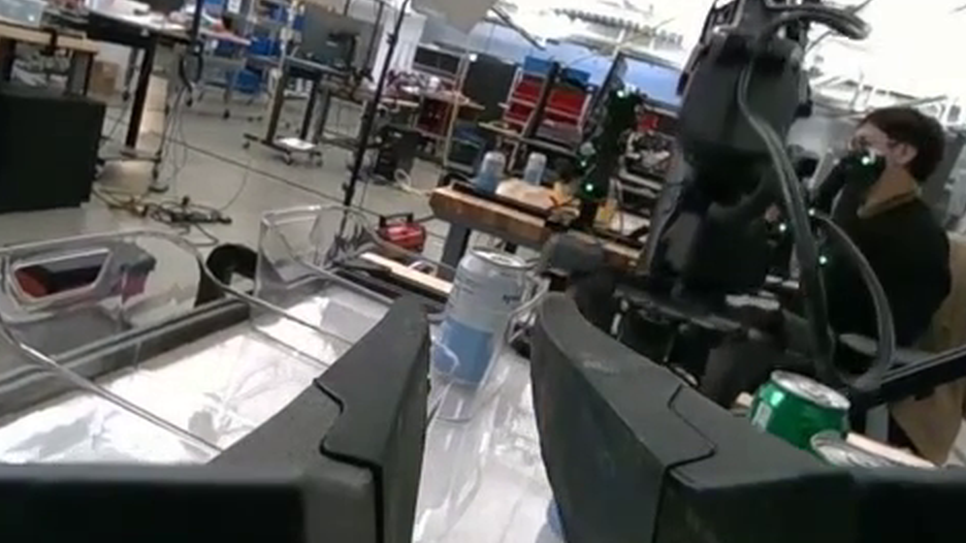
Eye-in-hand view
(1) Measure the gap from the fingertips to the silver-and-blue can seen at column 486, row 300.
A. 23.3 cm B. 44.9 cm
Solution: B.
